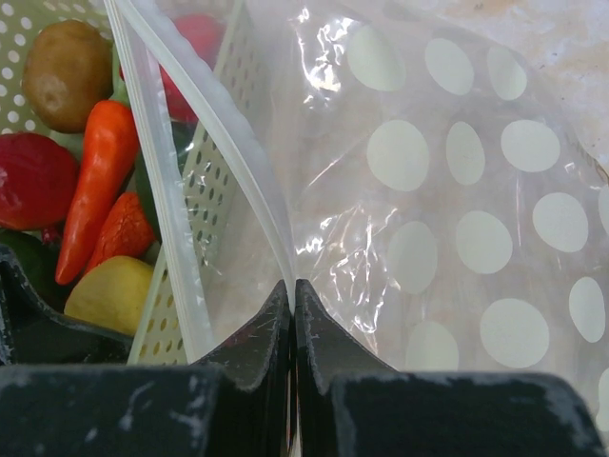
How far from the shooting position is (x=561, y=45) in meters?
0.29

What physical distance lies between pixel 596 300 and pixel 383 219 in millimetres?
139

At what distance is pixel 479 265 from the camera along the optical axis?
27.1 centimetres

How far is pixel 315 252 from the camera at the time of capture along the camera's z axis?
0.964 feet

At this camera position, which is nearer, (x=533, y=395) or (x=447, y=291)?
(x=533, y=395)

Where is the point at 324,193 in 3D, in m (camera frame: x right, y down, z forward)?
(0.015, -0.025, 0.302)

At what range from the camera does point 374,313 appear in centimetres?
27.9

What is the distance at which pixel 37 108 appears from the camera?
321mm

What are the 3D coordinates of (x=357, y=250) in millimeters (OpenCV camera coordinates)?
(37, 16, 289)

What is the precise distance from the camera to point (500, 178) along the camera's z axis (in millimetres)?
277

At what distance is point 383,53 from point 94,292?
10.14 inches

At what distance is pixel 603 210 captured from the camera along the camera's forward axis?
25.7cm

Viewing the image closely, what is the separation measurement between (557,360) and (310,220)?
18.0 cm

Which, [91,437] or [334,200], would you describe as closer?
[91,437]

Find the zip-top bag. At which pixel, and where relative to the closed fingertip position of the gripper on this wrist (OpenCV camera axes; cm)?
(473, 219), offset (11.8, -2.8, 12.9)

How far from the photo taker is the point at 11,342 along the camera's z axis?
0.533 ft

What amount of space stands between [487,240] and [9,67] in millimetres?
381

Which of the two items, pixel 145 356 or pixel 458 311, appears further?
pixel 458 311
